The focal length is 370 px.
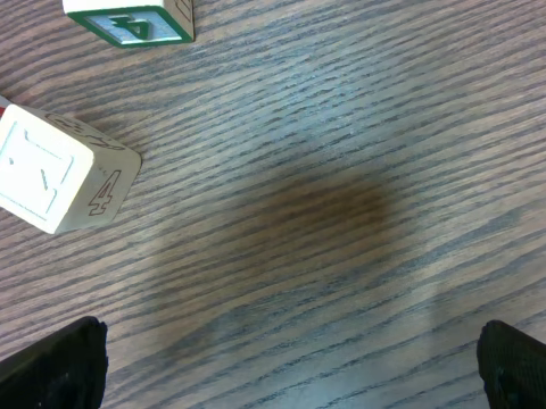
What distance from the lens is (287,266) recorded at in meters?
0.138

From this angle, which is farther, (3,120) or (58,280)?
(58,280)

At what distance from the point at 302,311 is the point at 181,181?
67 mm

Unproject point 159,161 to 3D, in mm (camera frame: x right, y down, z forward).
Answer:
(-42, -16, 142)

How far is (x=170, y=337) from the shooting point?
0.481 ft

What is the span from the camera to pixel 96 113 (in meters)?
0.144

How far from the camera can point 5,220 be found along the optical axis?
0.499 feet

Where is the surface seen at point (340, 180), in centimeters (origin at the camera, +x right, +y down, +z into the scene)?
(2.5, -0.9, 13.4)

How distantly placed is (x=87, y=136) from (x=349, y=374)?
125 mm

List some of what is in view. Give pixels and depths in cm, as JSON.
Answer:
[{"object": "green-edged cube", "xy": [127, 21], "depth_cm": 11.9}, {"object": "cream cube", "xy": [43, 170], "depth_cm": 11.5}]

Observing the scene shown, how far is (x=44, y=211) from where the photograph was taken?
117 millimetres

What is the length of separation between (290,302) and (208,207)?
47 mm

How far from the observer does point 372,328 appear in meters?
0.136

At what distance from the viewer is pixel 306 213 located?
5.36 inches

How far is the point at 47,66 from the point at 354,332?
154mm

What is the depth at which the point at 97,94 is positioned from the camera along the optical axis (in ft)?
0.471

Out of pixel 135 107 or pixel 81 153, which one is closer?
pixel 81 153
